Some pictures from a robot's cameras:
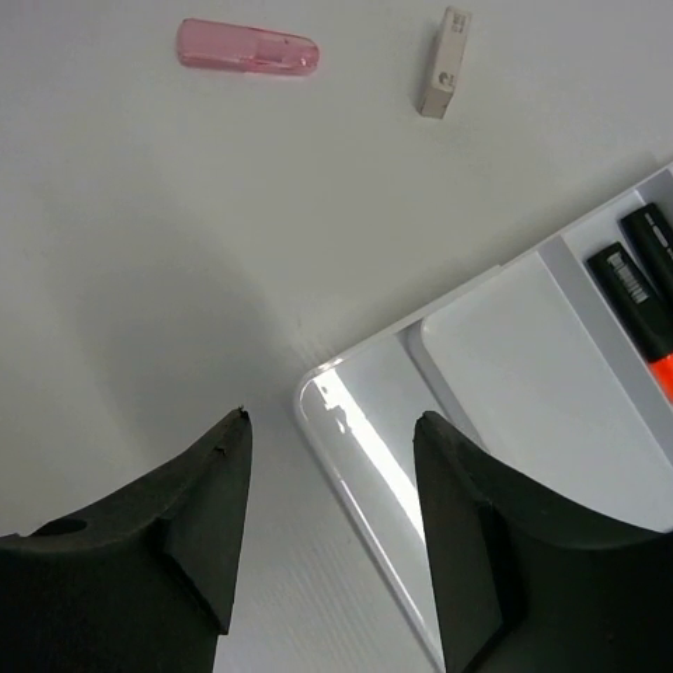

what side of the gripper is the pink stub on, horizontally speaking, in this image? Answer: left
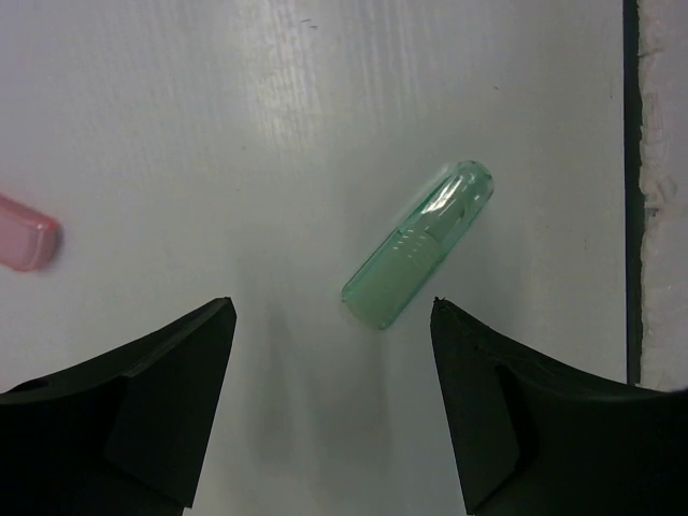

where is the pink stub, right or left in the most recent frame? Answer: left
